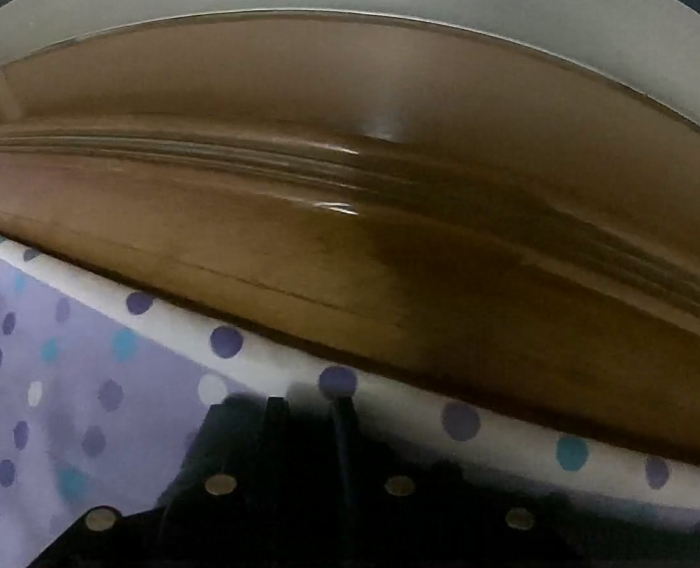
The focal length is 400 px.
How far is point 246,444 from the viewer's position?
97mm

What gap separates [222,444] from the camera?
96 millimetres

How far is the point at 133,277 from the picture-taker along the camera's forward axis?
138mm

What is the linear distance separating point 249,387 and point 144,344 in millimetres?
42

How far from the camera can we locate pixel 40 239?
14.7 centimetres

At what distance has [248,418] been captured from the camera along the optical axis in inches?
4.43

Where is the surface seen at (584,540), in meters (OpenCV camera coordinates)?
(0.080, 0.081, 0.091)

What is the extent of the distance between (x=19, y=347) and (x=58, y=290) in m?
0.033

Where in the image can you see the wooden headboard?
(362,198)

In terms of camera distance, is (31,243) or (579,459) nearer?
(579,459)

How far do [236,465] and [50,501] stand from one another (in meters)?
0.086

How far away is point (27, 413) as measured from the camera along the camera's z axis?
111 millimetres

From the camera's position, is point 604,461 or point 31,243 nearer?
point 604,461

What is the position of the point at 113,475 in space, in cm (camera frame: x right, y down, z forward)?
(-8.1, 6.7, 10.7)

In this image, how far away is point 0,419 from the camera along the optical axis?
108 millimetres

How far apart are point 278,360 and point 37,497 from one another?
10.9 cm

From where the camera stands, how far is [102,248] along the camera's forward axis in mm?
137
